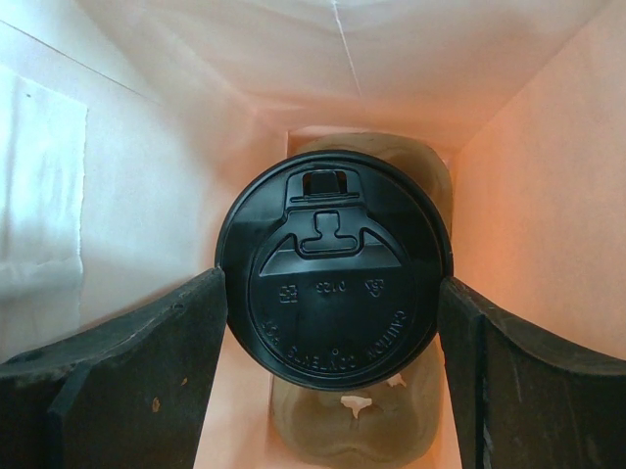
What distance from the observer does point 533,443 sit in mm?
68

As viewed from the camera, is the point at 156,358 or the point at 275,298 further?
the point at 275,298

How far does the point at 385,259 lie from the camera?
14.1 cm

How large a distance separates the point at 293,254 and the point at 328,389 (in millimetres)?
50

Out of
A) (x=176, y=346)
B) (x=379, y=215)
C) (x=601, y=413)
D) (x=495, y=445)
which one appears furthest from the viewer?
(x=379, y=215)

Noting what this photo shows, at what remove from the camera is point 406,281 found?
0.141 meters

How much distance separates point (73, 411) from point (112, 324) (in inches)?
1.26

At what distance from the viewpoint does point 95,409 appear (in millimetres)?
76

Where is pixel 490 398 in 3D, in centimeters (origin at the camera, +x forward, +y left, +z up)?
(8.9, -3.9, -3.6)

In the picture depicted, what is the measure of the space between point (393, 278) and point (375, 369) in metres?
0.033

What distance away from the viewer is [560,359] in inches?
2.73

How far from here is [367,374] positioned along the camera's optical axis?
5.74 inches

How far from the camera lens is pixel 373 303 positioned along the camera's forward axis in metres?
0.143

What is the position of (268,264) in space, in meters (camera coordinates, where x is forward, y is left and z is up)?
(0.145, 0.015, -0.010)

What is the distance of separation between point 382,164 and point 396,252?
0.099ft

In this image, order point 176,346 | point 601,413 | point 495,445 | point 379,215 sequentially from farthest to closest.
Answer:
point 379,215 > point 176,346 > point 495,445 > point 601,413

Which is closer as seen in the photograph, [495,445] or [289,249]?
[495,445]

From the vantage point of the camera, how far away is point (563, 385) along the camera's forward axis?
0.188ft

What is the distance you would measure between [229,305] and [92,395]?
0.074m

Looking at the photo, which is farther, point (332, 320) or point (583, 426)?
point (332, 320)

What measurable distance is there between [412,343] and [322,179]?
0.208 feet

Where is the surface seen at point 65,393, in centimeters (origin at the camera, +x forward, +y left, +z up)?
(6.9, 3.8, -2.5)

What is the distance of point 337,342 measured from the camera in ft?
0.479
